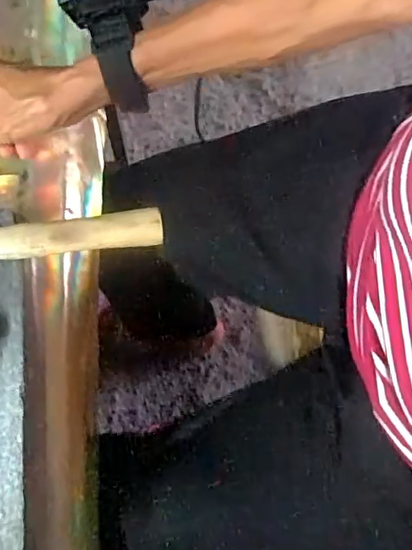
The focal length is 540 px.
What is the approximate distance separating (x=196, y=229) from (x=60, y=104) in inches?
7.10

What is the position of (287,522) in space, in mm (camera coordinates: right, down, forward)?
(63, 199, 435)

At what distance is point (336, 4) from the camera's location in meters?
0.32

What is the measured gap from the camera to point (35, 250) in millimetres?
335

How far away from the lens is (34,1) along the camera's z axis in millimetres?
475

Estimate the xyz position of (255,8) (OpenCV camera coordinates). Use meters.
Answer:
(0.026, -0.156, 0.333)

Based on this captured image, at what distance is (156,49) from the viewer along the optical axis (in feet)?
1.14

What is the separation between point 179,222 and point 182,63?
0.17 meters

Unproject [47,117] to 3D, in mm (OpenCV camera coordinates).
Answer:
(-109, -106, 362)

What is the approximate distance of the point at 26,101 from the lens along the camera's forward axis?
0.36 m

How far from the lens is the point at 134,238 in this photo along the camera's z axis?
0.34 metres

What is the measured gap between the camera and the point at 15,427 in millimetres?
311

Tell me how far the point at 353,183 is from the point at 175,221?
15.5 centimetres

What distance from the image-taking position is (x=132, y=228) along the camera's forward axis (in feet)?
1.13

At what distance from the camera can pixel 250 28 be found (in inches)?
13.39
